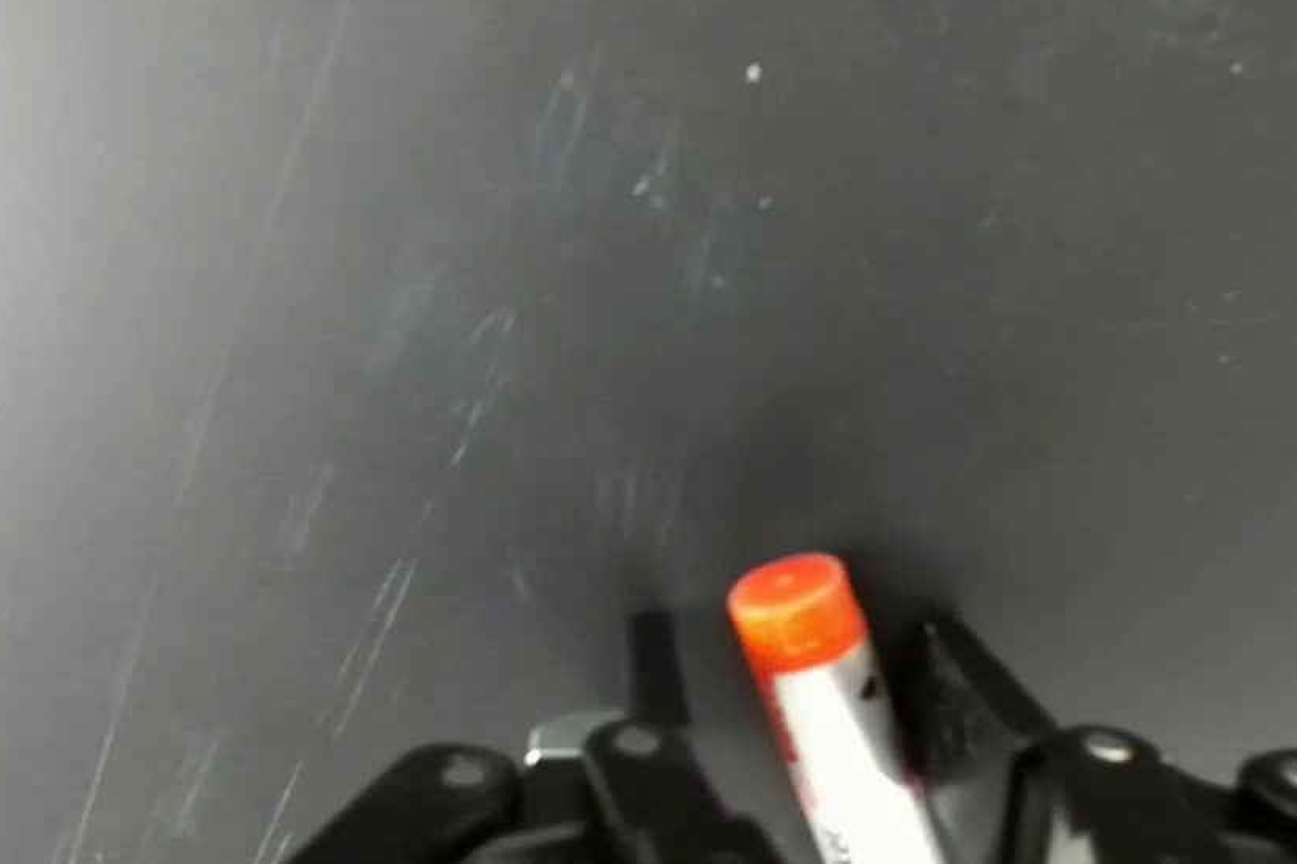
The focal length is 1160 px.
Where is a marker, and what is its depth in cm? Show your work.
Location: (843, 765)
Edges: (791, 783), (895, 744)
Apparent size = sqrt((895 - 791)**2 + (783 - 744)**2) = 111 px
Real size ~ 1.6 cm
Distance from the camera = focal length * real size / apparent size = 1160 * 1.6 / 111 = 16.7 cm
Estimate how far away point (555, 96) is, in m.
0.143
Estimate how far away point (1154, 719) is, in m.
0.174
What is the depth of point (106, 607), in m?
0.173
